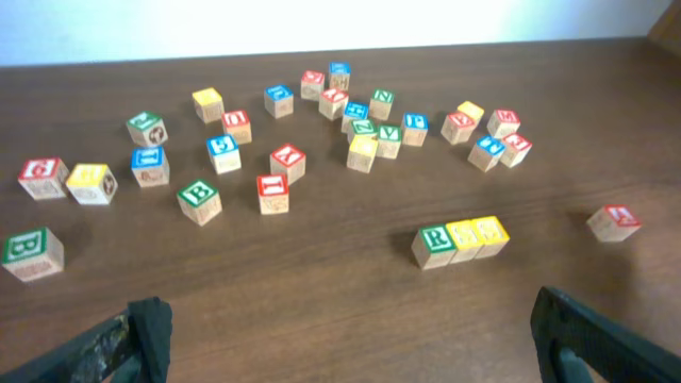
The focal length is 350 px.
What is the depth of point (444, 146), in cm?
49.0
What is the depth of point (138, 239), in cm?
34.2
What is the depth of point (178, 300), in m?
0.31
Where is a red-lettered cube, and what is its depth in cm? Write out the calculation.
Pixel: (44, 176)
Edges: (42, 158), (45, 197)
Size in the image = √((45 - 42)² + (197 - 158)²) = 39 px
Actual size ≈ 4.1 cm
Distance = focal length · actual size / size in the image = 350 · 4.1 / 39 = 36.8 cm
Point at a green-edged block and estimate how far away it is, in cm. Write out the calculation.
Pixel: (197, 193)
Edges: (186, 201), (208, 184)
Size in the image = √((208 - 186)² + (201 - 184)²) = 28 px
Actual size ≈ 2.7 cm
Distance = focal length · actual size / size in the image = 350 · 2.7 / 28 = 33.8 cm
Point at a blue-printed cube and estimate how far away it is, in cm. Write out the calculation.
Pixel: (278, 94)
Edges: (278, 85), (278, 117)
Size in the image = 117 - 85 = 32 px
Actual size ≈ 4.5 cm
Distance = focal length · actual size / size in the image = 350 · 4.5 / 32 = 49.2 cm
